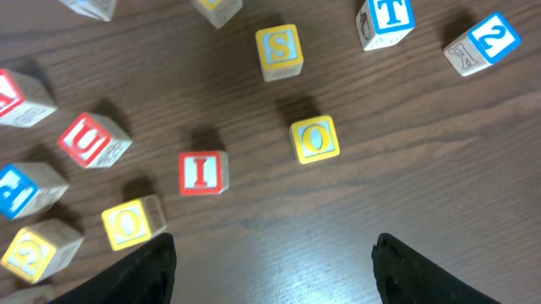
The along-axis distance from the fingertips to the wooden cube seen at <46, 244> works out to 0.074 meters.
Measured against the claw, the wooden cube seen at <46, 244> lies left.
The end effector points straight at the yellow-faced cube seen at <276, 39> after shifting 0.004 meters right and 0.058 meters up.
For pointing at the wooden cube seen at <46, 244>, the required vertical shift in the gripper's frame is down.
